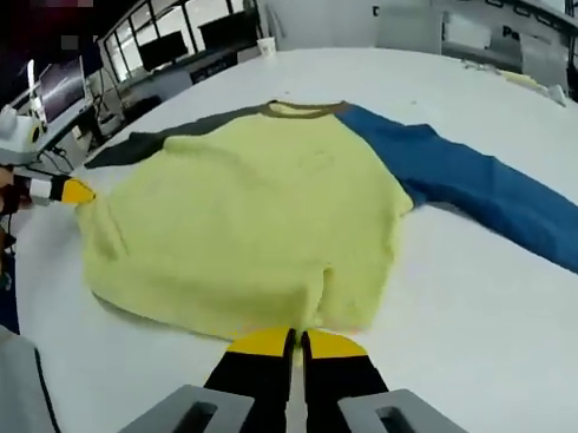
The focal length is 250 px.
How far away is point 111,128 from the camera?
3239 millimetres

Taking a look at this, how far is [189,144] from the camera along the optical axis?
12.84 inches

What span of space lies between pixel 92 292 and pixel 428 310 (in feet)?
0.95

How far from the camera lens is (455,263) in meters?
0.14

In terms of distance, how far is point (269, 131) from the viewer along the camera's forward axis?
0.32 meters

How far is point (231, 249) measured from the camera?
0.19 meters

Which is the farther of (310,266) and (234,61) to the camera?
(234,61)

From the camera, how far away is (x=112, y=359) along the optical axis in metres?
0.14

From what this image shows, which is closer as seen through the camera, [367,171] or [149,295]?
[149,295]

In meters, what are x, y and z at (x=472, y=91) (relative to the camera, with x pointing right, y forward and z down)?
(0.372, 0.356, -0.252)

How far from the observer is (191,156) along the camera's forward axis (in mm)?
316

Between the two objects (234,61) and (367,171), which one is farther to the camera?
(234,61)

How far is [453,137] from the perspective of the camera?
0.25 meters

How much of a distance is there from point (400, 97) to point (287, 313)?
38.1 centimetres

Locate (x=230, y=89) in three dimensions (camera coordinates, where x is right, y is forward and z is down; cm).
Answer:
(-14.8, 56.3, -32.3)

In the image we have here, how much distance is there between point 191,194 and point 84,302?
0.17 metres

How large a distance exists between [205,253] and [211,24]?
13.205 feet
